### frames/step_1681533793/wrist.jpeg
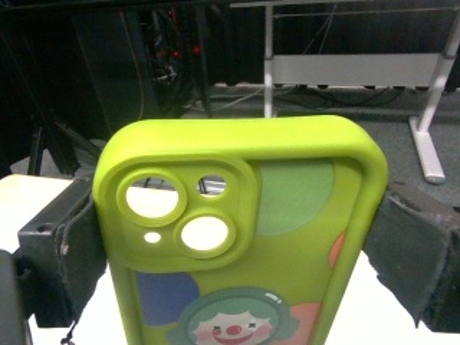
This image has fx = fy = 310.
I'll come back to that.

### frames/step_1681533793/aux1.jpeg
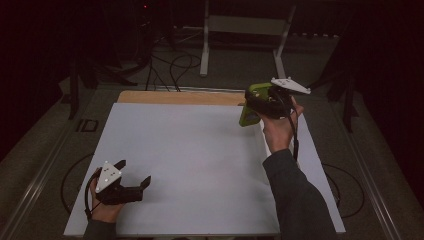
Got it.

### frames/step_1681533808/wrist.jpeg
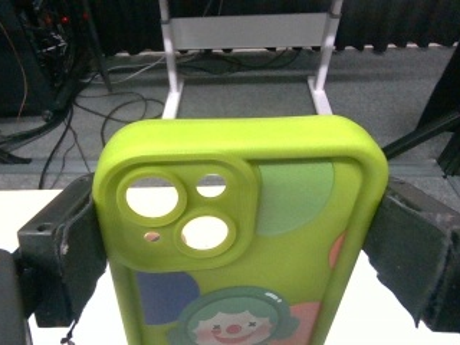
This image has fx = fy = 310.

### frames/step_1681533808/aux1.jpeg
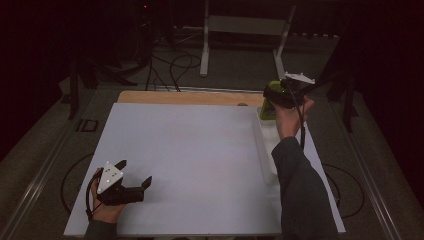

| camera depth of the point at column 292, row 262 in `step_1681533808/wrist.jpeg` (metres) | 0.090 |
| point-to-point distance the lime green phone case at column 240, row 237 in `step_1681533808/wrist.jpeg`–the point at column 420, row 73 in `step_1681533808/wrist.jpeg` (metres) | 2.137 |
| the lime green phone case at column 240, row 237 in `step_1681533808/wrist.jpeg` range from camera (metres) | 0.081 |
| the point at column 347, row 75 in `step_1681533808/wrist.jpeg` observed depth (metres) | 1.831 |
